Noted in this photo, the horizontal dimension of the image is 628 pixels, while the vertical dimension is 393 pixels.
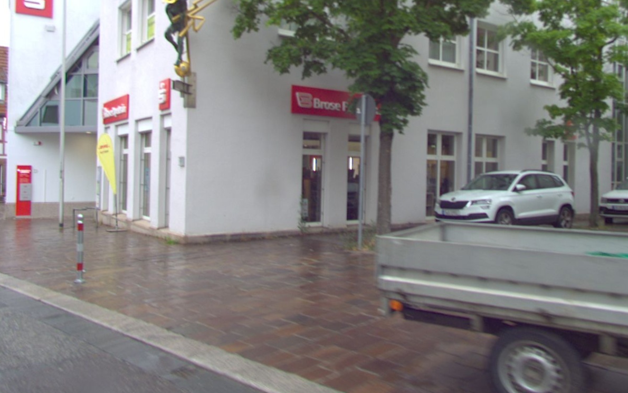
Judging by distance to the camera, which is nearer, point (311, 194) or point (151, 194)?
point (151, 194)

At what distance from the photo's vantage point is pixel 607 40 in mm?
12952

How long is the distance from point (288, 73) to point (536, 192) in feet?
22.8

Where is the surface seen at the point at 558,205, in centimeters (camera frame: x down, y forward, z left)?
(23, 1335, -624)

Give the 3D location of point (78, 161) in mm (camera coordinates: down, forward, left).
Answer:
(-1333, 20490, 9059)

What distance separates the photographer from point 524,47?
1468 cm

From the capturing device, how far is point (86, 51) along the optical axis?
1802 cm

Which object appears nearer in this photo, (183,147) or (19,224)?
(183,147)

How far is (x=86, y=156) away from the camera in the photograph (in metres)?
20.6

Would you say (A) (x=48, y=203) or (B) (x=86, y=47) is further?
(A) (x=48, y=203)

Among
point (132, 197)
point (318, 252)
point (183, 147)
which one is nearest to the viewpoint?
point (183, 147)

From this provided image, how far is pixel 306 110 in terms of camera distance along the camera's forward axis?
12.5 meters

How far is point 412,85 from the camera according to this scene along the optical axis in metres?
9.80

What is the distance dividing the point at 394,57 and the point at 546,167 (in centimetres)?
1136

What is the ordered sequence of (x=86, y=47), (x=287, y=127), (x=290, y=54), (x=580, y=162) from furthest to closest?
(x=580, y=162)
(x=86, y=47)
(x=287, y=127)
(x=290, y=54)

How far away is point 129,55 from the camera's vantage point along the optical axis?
15787mm

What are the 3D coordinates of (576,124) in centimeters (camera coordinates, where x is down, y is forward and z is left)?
(-214, 1592, -808)

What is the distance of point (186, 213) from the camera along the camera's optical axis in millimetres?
11053

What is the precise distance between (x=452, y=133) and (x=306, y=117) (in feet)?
17.1

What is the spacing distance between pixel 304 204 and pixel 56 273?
40.5 ft

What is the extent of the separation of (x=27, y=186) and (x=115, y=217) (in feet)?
19.1

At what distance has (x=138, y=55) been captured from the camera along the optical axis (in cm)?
1398

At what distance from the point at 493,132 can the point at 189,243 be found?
410 inches
